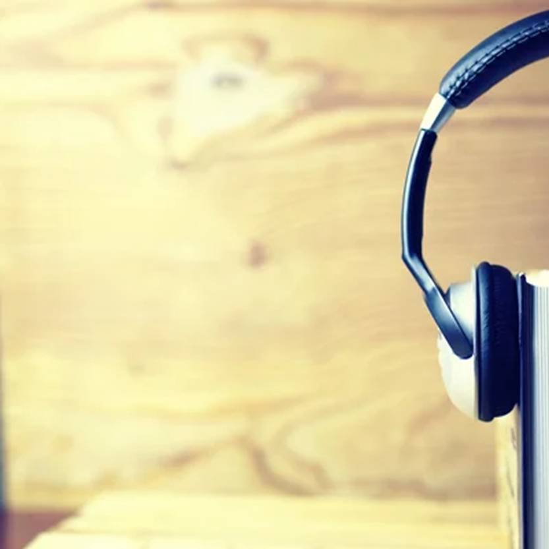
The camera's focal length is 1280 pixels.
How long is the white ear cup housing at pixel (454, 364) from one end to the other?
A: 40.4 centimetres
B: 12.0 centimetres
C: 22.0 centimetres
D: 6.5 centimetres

D

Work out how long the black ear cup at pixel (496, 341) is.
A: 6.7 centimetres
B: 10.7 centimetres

A

